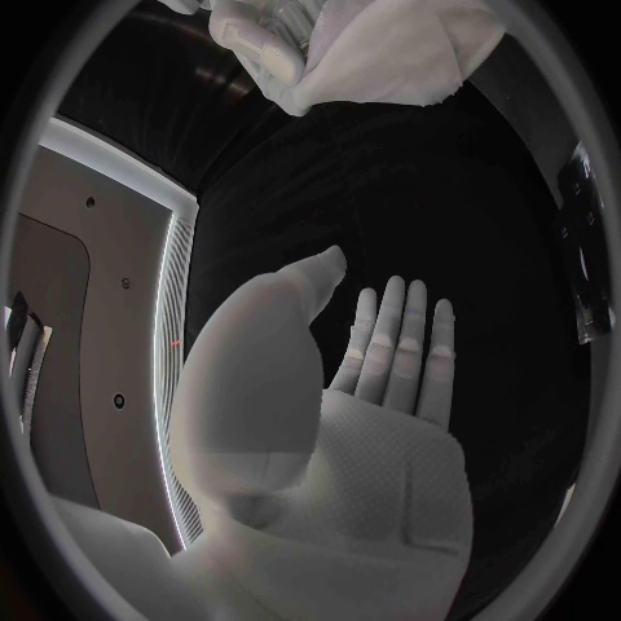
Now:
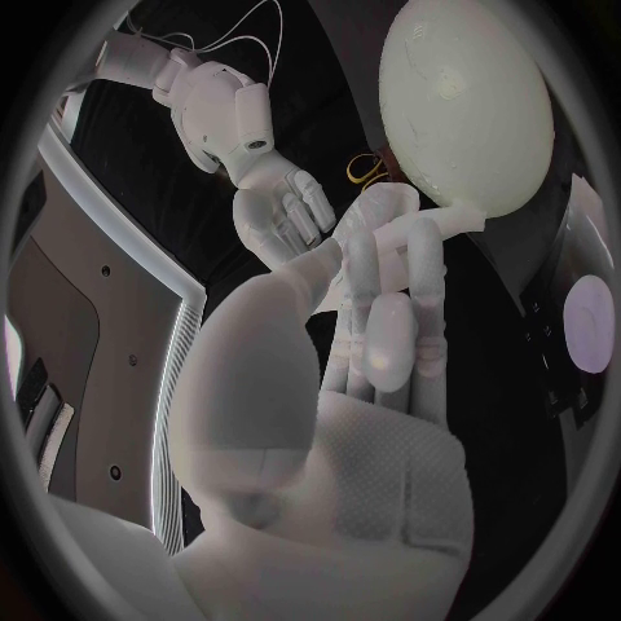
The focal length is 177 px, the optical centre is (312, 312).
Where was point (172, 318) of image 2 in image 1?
[163, 233]
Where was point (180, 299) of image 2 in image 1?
[170, 212]
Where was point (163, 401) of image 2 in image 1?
[160, 319]
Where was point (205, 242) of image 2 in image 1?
[192, 147]
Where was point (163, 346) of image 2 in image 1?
[156, 262]
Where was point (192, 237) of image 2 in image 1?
[178, 144]
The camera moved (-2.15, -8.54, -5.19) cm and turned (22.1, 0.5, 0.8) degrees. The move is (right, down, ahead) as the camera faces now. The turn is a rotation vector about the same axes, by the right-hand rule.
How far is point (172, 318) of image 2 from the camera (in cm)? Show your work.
Match in image 1: (163, 233)
Lens distortion: too large to triangulate
Depth ≈ 109.8 cm
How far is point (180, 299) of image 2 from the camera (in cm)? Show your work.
Match in image 1: (170, 212)
Lens distortion: too large to triangulate
Depth ≈ 118.8 cm
